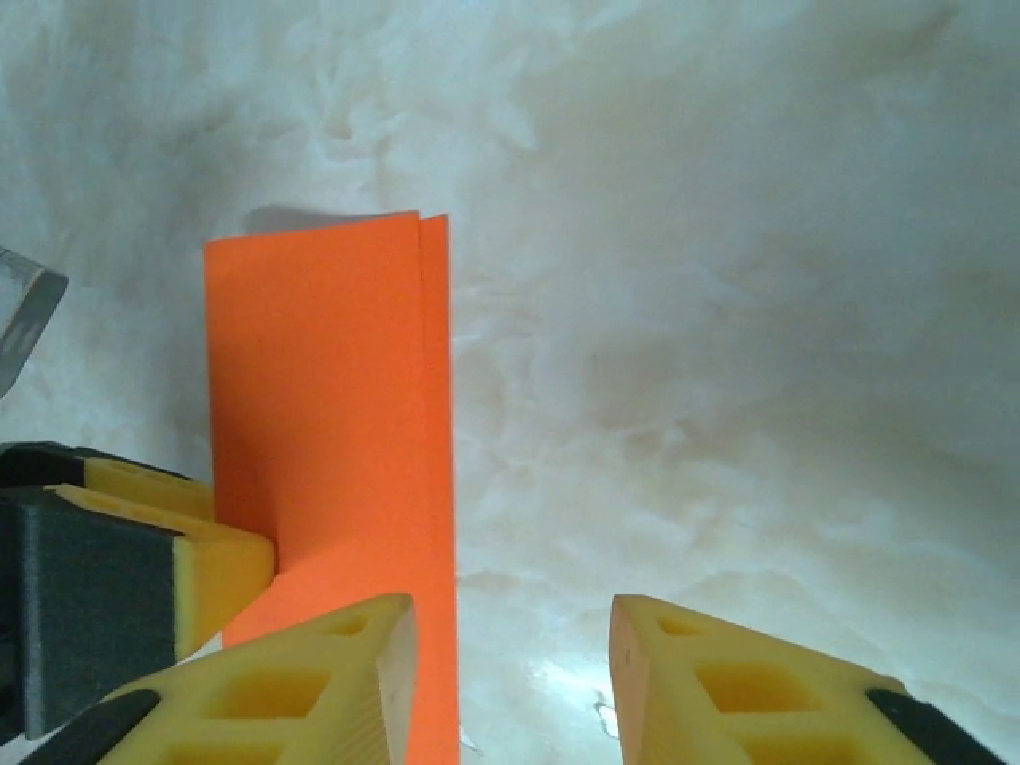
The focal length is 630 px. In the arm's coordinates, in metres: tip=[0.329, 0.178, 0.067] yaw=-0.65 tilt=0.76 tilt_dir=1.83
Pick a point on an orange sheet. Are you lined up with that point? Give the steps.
Orange sheet: at (327, 319)
Spot straight below the gripper: (667, 544)
Gap right in the picture ≈ -0.105 m
Gap up in the picture ≈ 0.056 m
Picture right, in the arm's axes = (cos(yaw), sin(yaw)) = (cos(-0.65), sin(-0.65)) = (0.796, -0.605)
Picture up, in the arm's axes = (-sin(yaw), cos(yaw)) = (0.605, 0.796)
Move = gap right × picture right + gap up × picture up = -0.105 × (0.796, -0.605) + 0.056 × (0.605, 0.796) = (-0.050, 0.108) m
Goal = tip + move = (0.329, 0.178) + (-0.050, 0.108) = (0.279, 0.286) m
Distance to move = √((-0.050)² + 0.108²) = 0.119 m
Lined up (within 0.02 m)? 0.119 ≥ 0.02, so no
